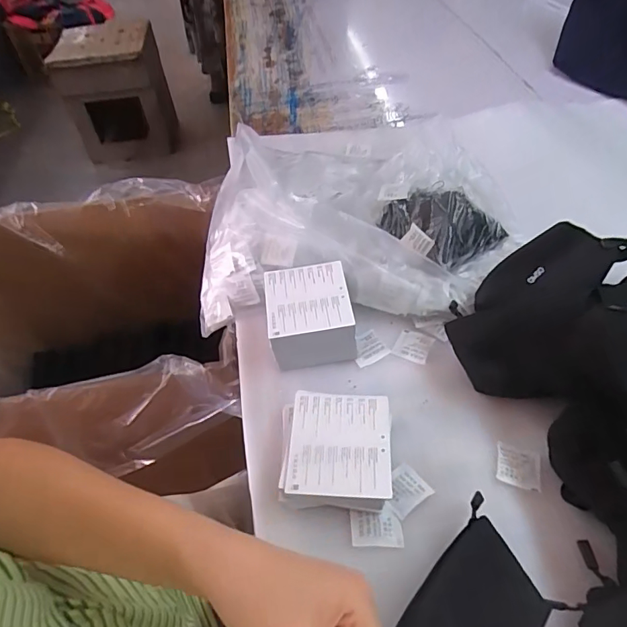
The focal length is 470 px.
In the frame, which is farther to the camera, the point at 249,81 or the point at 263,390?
the point at 249,81

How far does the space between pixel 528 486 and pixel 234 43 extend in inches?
43.98

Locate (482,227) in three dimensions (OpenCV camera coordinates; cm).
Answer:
(20.9, -10.6, 58.4)

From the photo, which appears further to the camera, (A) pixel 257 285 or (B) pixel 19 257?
(B) pixel 19 257

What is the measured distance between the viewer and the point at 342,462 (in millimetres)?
414

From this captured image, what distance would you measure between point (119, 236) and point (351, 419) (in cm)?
86.7

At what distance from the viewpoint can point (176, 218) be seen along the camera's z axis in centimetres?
108.3

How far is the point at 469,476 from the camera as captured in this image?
16.90 inches

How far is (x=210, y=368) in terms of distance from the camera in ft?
2.41

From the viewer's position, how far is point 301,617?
23.8cm

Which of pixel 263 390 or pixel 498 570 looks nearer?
pixel 498 570

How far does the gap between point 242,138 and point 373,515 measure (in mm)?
571

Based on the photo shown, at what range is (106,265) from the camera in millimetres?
1148

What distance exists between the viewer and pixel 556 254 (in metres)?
0.54

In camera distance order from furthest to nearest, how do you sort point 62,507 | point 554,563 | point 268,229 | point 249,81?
point 249,81, point 268,229, point 554,563, point 62,507

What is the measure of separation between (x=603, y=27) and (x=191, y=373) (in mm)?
1035

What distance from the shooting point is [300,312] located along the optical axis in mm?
503

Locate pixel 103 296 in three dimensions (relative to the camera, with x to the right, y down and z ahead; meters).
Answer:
(-0.534, -0.044, 1.198)

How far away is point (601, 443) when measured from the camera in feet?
1.26

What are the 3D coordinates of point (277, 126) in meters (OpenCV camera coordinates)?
(-0.068, -0.355, 0.899)

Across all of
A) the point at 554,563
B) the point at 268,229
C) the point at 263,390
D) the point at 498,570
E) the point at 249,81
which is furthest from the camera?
the point at 249,81

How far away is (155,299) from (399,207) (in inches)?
31.42

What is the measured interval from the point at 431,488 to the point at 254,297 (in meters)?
0.30
